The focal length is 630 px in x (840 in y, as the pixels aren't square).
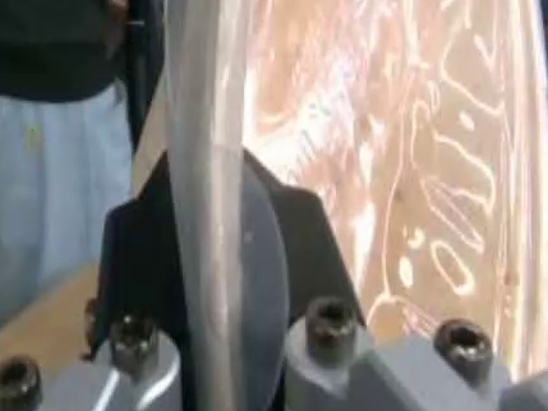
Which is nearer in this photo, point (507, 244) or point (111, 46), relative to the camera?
point (507, 244)

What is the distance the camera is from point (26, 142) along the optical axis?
2.196 ft

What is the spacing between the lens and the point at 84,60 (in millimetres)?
714

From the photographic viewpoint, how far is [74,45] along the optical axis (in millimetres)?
700

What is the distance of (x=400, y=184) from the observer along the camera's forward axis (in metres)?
0.189

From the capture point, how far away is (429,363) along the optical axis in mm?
91

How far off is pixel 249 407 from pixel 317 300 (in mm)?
18

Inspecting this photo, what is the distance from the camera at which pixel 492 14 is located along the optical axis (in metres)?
0.186

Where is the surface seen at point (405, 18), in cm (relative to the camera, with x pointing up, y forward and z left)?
(4.1, 18.6, -3.7)

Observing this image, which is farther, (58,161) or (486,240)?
(58,161)

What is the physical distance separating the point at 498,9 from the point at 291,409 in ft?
0.399

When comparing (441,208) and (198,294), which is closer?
(198,294)

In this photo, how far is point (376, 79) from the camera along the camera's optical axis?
0.185m

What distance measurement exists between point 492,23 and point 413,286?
60 millimetres

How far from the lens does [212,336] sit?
0.107 meters

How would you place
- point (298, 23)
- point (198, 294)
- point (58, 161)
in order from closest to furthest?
point (198, 294) < point (298, 23) < point (58, 161)

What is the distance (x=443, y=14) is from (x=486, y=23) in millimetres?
11

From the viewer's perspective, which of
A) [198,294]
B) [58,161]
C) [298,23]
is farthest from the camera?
[58,161]

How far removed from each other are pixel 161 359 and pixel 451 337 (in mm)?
45

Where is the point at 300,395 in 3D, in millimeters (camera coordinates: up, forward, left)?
(-22, 101, -4)

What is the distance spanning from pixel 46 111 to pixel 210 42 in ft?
2.070

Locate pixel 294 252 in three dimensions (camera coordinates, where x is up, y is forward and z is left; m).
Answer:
(-0.006, 0.120, -0.003)

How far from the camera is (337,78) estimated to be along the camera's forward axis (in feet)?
0.594
